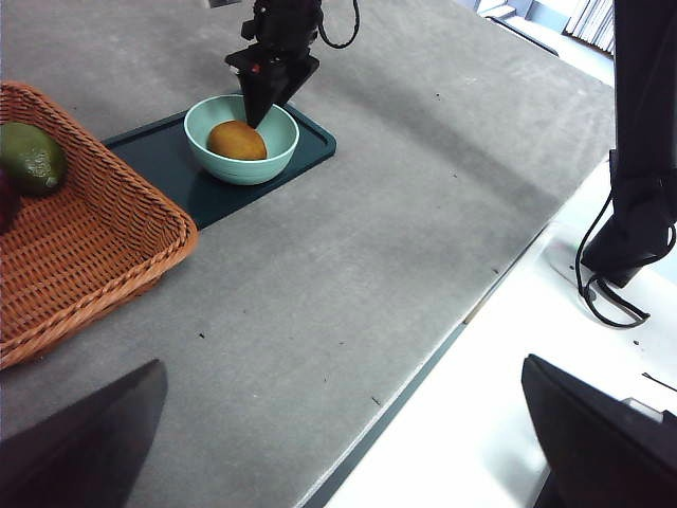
Do I correct left or right to get aligned with the orange-brown fruit @ (x=236, y=139)? left
How far past the fingertips, in the pointing direction, is the orange-brown fruit @ (x=236, y=139), in cm? 42.6 cm
